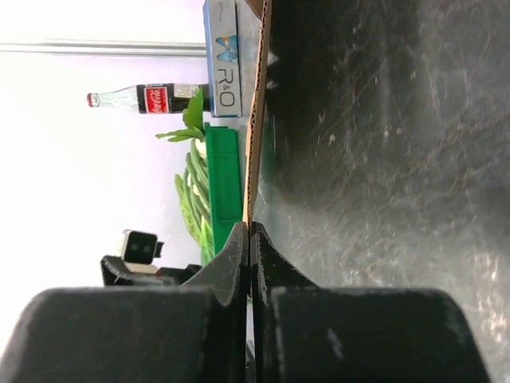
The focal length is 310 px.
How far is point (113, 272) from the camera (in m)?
0.321
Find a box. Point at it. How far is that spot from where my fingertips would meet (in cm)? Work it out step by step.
Where the fingertips would meet: at (248, 230), depth ≈ 14.9 cm
Box: at (220, 20), depth ≈ 50.3 cm
Forward = object depth − fingertip depth = 50.3 − 14.9 = 35.4 cm
Right of the fingertips ≈ -5.2 cm
Down from the fingertips ≈ -29.7 cm
Total distance = √(forward² + right² + down²) = √(35.4² + (-5.2)² + (-29.7)²) = 46.5 cm
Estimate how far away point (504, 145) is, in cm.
11.5
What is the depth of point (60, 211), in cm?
80.0
